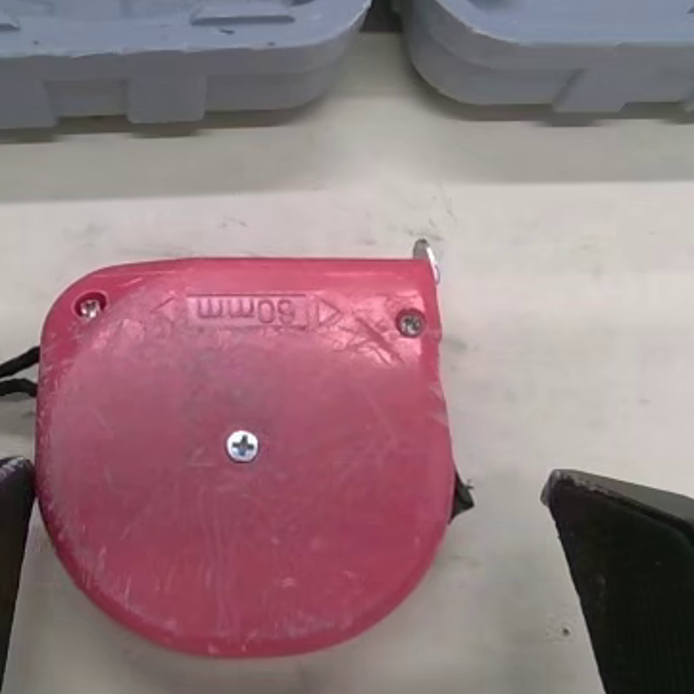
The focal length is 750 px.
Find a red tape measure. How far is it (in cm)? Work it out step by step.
Position in the image: (248, 466)
Opposite edges: (37, 470), (450, 444)
Size in pixels = sqrt((450 - 37)^2 + (470 - 444)^2) = 414 px
Actual size: about 5.2 cm
Depth = focal length * actual size / size in pixels = 750 * 5.2 / 414 = 9.4 cm
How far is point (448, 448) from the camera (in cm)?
9.5
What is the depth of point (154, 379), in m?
0.095
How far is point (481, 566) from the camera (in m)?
0.111
